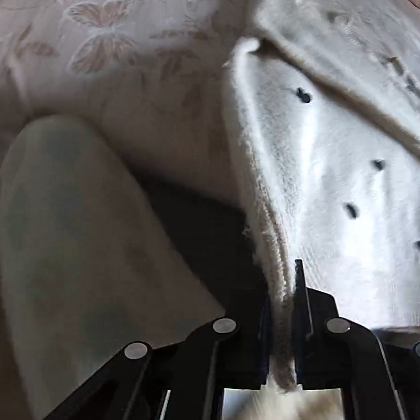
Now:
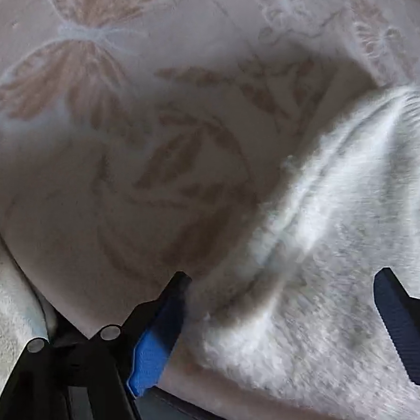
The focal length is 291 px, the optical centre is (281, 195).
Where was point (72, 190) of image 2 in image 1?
[133, 90]
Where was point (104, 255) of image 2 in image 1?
[156, 109]
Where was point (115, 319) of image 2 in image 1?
[169, 135]
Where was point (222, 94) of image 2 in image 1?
[181, 38]
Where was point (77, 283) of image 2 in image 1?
[147, 124]
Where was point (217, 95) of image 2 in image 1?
[179, 39]
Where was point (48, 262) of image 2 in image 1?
[131, 120]
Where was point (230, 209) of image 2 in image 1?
[204, 80]
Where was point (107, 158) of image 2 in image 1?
[143, 74]
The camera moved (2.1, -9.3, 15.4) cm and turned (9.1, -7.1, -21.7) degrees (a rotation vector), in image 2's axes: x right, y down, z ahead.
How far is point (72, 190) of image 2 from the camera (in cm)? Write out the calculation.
Match in image 1: (133, 90)
Lens distortion: too large to triangulate
Depth by eye ≈ 9.9 cm
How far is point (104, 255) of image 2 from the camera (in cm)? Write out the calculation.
Match in image 1: (156, 109)
Lens distortion: too large to triangulate
Depth by eye ≈ 10.2 cm
